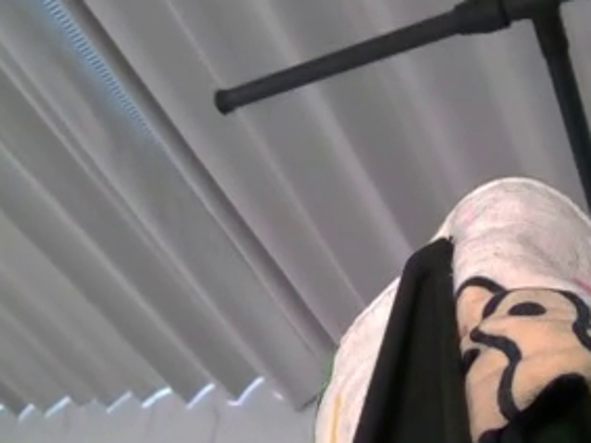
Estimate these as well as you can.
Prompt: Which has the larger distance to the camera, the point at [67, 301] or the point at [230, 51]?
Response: The point at [67, 301]

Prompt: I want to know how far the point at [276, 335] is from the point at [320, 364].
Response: Approximately 0.15 m

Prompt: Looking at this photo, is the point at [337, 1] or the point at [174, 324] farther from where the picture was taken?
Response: The point at [174, 324]

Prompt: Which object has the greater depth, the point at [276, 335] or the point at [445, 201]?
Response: The point at [276, 335]

